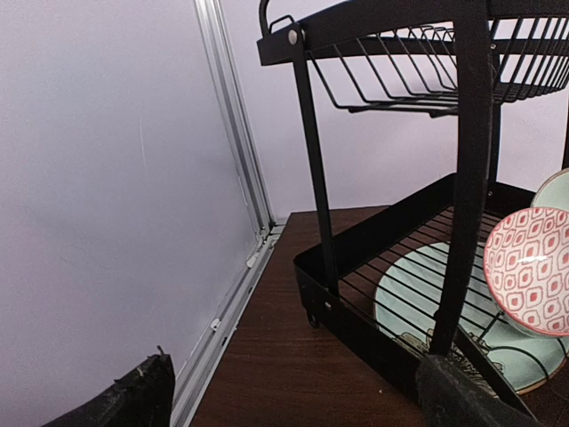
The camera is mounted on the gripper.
Tell me whether pixel (150, 149) is closer to the camera than pixel (391, 193).
Options: No | Yes
=> Yes
I'd like the distance from the camera to pixel (258, 323).
Options: 304 millimeters | 604 millimeters
=> 304 millimeters
What's the length of the vector from pixel (391, 193) to pixel (301, 207)?
Options: 112 millimeters | 158 millimeters
=> 158 millimeters
So how far away from us is pixel (337, 381) in this picture?
Options: 440 millimeters | 1716 millimeters | 223 millimeters | 869 millimeters
=> 223 millimeters
Say the depth of pixel (528, 141).
Options: 373 millimeters | 228 millimeters
=> 373 millimeters
depth check: pixel (301, 207) vs pixel (316, 411), which is farther
Options: pixel (301, 207) | pixel (316, 411)
=> pixel (301, 207)
how far is it pixel (258, 323) to pixel (316, 411)
Options: 331 millimeters | 542 millimeters | 123 millimeters | 202 millimeters
=> 123 millimeters
